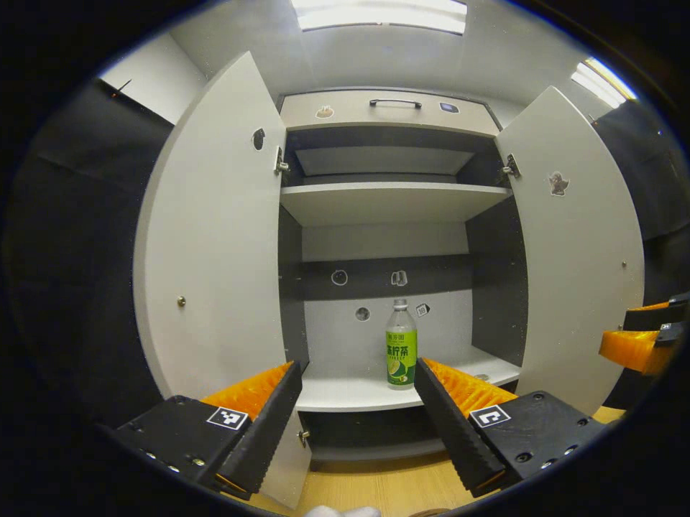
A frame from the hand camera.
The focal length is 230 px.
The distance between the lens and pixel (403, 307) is 41.4cm.
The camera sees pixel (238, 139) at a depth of 20.6cm.
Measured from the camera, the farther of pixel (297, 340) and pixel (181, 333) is pixel (297, 340).
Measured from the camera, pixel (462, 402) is 8.0cm away.
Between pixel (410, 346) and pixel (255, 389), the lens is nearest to pixel (255, 389).
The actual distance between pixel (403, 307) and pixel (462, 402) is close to 33.9cm.
